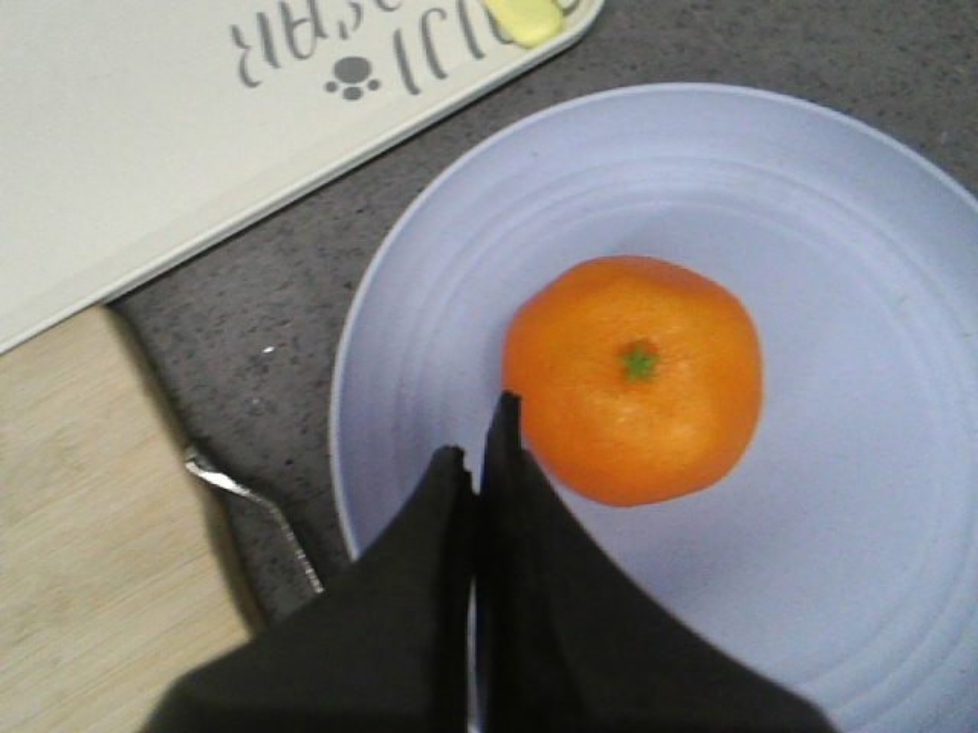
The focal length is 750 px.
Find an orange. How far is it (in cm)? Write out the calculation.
Pixel: (633, 355)
Edges: (503, 380), (761, 380)
Apparent size = 761 - 503 = 258 px
True size ≈ 7.0 cm
Distance from the camera = focal length · true size / apparent size = 750 · 7.0 / 258 = 20.3 cm
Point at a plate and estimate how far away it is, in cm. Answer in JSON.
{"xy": [822, 564], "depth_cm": 23.2}
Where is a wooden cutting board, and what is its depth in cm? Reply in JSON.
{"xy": [116, 602], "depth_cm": 22.8}
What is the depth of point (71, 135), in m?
0.289
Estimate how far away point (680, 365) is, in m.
0.194
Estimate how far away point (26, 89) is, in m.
0.296
